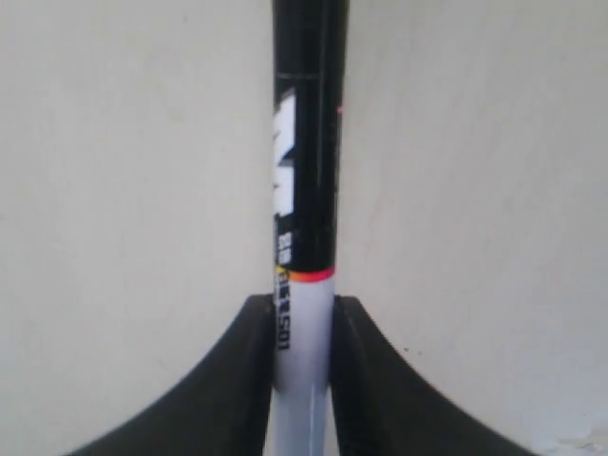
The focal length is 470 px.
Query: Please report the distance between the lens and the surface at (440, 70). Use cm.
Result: 12.3 centimeters.
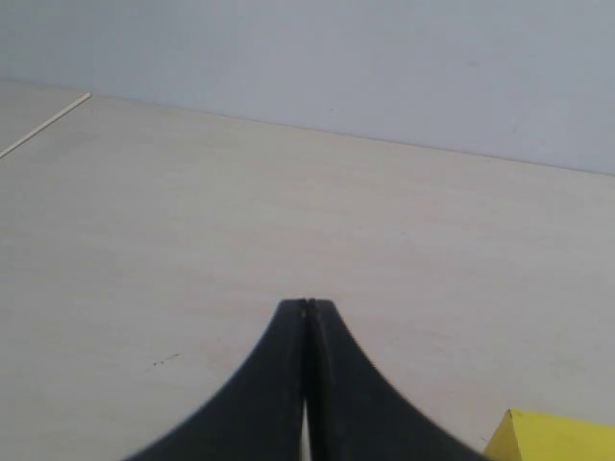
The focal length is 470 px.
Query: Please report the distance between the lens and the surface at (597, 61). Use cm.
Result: 58.6 centimeters.
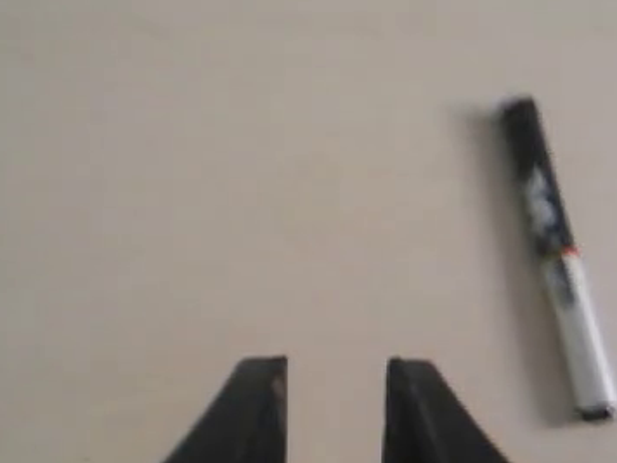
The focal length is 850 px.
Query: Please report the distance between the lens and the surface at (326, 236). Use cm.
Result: 34.2 centimeters.
